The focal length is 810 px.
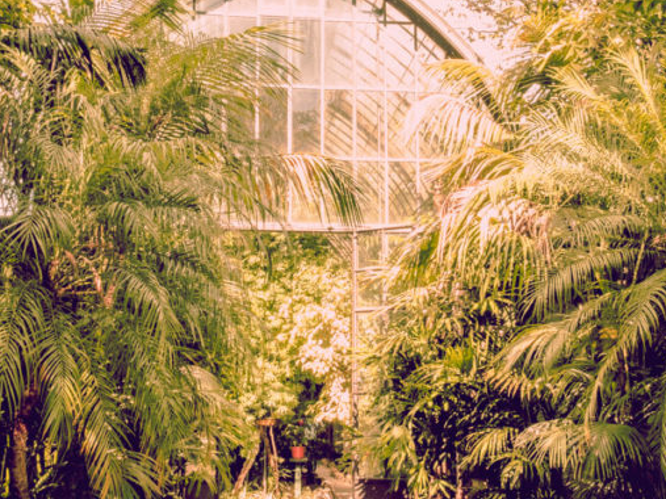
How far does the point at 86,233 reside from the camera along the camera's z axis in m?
3.75

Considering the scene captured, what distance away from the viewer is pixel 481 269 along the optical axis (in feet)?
17.1

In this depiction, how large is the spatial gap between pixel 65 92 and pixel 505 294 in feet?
12.2

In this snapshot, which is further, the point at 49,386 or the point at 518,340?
the point at 518,340

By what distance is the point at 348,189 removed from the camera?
4.57 m

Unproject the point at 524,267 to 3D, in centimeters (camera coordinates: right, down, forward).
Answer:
(116, 11, 489)

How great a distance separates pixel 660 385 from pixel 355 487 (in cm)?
343

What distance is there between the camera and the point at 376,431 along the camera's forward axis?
713cm

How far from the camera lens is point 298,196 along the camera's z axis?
4594 mm

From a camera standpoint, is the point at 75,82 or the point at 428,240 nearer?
the point at 75,82

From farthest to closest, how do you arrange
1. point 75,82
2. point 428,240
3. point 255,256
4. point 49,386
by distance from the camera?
point 255,256
point 428,240
point 75,82
point 49,386

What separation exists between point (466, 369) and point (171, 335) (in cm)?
335

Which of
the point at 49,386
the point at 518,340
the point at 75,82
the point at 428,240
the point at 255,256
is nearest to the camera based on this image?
the point at 49,386

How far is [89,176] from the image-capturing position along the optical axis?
361cm

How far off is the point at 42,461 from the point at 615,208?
351cm

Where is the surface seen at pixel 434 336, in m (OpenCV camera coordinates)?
(0.83, 0.71, 6.58)

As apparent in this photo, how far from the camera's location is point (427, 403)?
6.28 m

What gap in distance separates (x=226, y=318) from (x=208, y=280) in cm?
21

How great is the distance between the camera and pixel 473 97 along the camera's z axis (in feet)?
20.8

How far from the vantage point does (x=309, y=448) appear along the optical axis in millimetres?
9641

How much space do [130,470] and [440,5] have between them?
967cm

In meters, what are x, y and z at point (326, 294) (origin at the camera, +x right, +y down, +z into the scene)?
(-0.07, 0.51, 9.16)

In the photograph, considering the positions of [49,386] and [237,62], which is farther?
[237,62]
